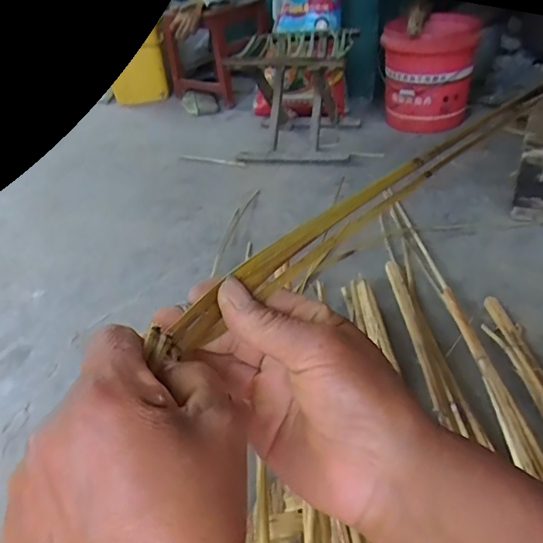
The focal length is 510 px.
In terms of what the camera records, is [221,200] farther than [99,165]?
No

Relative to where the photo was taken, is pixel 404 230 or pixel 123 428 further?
pixel 404 230

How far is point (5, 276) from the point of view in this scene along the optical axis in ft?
3.600

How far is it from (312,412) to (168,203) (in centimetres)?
117.9

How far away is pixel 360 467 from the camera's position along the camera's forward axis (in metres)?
0.210

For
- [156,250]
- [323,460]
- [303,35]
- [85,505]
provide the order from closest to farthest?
[85,505] → [323,460] → [156,250] → [303,35]

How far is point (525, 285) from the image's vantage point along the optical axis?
921 mm

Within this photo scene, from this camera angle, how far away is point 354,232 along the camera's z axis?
1.115m

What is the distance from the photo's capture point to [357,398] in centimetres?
20.9

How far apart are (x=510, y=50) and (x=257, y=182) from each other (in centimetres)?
106.5

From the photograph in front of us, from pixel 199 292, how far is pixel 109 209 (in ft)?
4.063

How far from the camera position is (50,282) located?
1.067 m

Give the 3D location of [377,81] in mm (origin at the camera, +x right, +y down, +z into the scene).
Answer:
(337, -602, 1615)

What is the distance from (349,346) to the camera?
0.741 feet

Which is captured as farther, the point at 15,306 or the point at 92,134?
the point at 92,134

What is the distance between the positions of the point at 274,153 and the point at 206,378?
1.288 meters

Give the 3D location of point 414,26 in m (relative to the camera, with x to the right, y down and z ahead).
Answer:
(0.386, -0.658, 1.370)

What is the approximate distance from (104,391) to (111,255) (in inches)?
39.27

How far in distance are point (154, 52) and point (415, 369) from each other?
177.2 centimetres

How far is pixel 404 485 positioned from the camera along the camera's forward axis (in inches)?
8.09

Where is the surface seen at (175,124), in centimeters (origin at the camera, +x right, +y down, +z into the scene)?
(-33.7, -51.3, 178.3)

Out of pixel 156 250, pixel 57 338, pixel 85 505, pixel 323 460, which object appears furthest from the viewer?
pixel 156 250

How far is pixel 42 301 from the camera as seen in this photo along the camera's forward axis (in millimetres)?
1003
